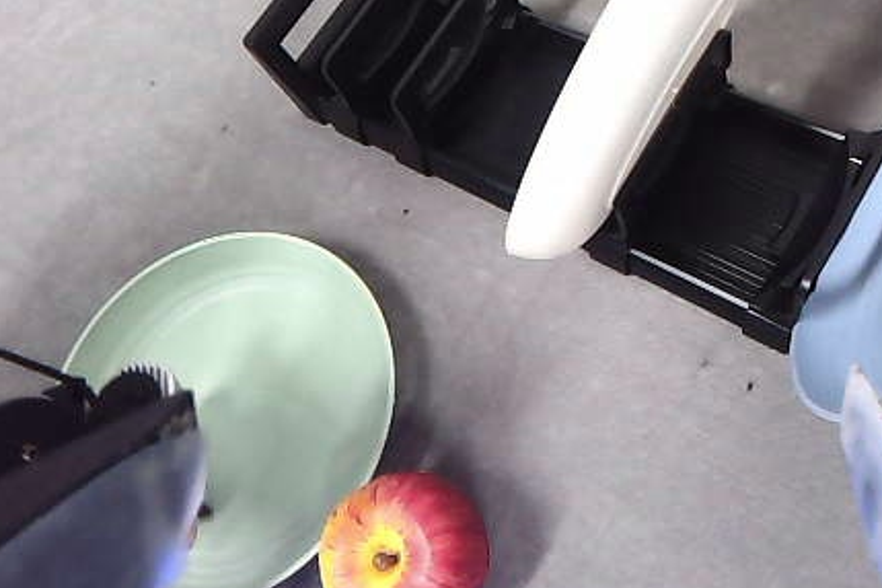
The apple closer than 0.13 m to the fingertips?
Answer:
No
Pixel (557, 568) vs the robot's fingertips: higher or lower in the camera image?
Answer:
Lower
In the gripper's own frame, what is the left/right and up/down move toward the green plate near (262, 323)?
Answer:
Left: 0.151 m and down: 0.161 m
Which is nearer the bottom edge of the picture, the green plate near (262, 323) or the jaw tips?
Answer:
The jaw tips
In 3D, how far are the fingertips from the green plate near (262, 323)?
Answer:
0.417 m
